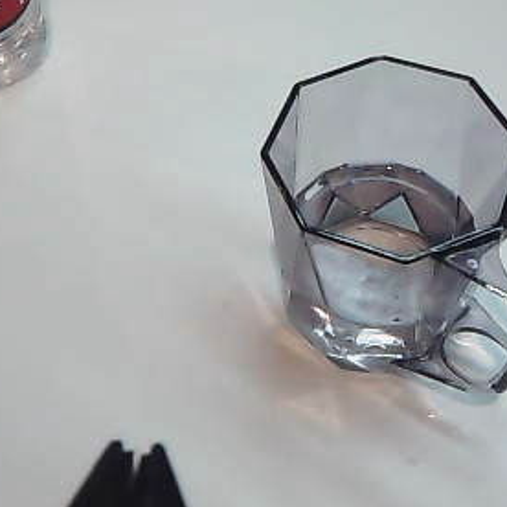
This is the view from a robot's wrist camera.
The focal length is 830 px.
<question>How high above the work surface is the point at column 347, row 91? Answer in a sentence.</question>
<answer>Relative to the work surface, the height of the point at column 347, row 91 is 9.3 centimeters.</answer>
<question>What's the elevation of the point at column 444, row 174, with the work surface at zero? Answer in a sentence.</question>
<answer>Measured up from the work surface, the point at column 444, row 174 is at 5.8 centimeters.</answer>
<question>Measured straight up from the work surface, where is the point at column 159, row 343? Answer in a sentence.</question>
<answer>Measured up from the work surface, the point at column 159, row 343 is at 0.0 centimeters.</answer>
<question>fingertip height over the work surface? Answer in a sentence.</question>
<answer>To bring its tips level with the work surface, the hand must descend 21.6 centimeters.</answer>
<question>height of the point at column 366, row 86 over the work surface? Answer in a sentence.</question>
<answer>The point at column 366, row 86 is 9.4 centimeters above the work surface.</answer>
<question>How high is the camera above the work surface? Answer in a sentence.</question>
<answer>The camera is 31.4 centimeters above the work surface.</answer>
